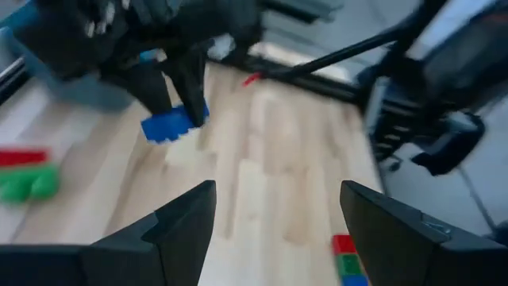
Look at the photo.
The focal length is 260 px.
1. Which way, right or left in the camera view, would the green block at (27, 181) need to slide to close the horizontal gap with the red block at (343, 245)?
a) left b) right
b)
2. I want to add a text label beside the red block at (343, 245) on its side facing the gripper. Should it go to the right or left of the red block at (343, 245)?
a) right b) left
b)
